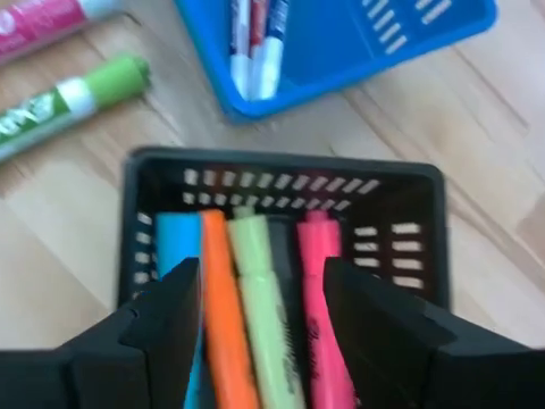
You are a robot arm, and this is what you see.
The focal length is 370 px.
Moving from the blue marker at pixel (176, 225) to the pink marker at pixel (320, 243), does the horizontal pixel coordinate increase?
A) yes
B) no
A) yes
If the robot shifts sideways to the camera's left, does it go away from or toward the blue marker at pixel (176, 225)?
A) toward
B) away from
A) toward
